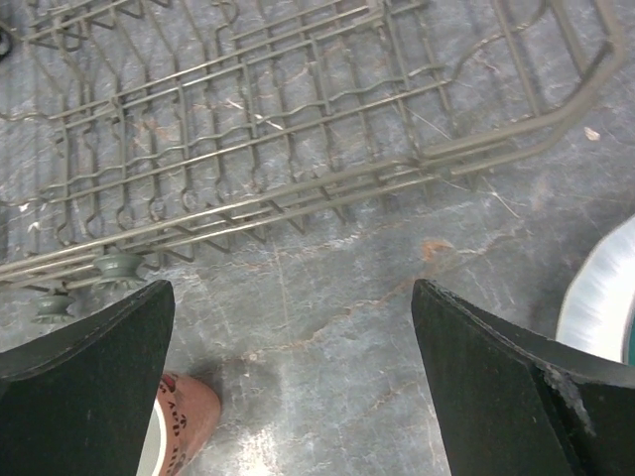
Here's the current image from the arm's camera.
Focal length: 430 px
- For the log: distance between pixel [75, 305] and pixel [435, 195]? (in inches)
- ~11.4 in
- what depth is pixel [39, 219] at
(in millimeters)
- ~364 mm
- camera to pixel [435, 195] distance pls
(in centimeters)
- ~29.5 cm
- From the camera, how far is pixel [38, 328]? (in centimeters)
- ~33.9 cm
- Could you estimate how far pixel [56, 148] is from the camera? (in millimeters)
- ~369 mm
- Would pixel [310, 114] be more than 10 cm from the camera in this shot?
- yes
